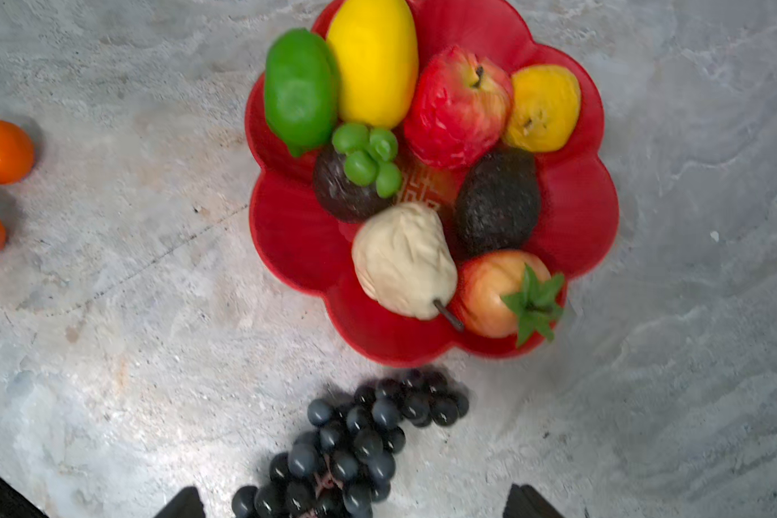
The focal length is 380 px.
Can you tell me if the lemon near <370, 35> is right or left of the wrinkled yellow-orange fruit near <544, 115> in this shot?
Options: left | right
left
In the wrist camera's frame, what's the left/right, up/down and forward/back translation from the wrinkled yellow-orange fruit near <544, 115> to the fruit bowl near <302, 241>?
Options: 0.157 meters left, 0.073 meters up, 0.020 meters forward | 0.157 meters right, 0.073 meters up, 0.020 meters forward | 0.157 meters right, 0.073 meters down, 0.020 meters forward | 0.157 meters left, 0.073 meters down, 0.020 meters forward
0.157 meters left, 0.073 meters down, 0.020 meters forward
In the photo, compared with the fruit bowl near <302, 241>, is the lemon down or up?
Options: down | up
up
